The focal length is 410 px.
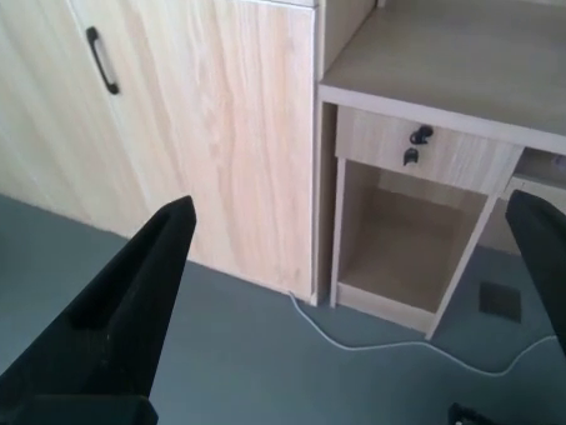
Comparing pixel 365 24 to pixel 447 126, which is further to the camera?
pixel 365 24

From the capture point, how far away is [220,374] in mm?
1009

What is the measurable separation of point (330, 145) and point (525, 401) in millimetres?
771

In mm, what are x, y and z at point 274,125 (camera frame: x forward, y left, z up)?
(718, 15, 149)

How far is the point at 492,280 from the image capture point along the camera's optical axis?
113.2 centimetres

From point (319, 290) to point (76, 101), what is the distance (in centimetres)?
68.7

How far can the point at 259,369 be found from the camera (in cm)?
101.2

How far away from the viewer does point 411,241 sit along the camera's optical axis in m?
1.101

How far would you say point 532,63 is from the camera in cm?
66.2

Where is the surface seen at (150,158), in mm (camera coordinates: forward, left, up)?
(905, 282, 115)

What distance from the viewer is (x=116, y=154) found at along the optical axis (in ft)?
3.111

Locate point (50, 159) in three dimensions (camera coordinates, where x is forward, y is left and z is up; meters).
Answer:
(1.073, 0.580, 0.132)

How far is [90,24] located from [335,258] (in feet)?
2.138

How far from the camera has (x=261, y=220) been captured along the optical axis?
2.975ft

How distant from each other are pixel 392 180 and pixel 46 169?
36.72 inches

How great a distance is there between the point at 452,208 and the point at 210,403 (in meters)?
0.825

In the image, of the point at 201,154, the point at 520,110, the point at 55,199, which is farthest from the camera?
the point at 55,199

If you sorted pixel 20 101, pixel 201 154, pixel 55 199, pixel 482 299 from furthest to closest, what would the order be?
pixel 55 199 → pixel 482 299 → pixel 20 101 → pixel 201 154

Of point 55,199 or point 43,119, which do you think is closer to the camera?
point 43,119

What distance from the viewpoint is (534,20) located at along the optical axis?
0.759 meters

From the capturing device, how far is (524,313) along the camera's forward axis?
1.065 meters

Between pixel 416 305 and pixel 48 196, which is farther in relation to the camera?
pixel 48 196

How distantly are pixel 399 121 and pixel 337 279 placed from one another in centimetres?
49.6
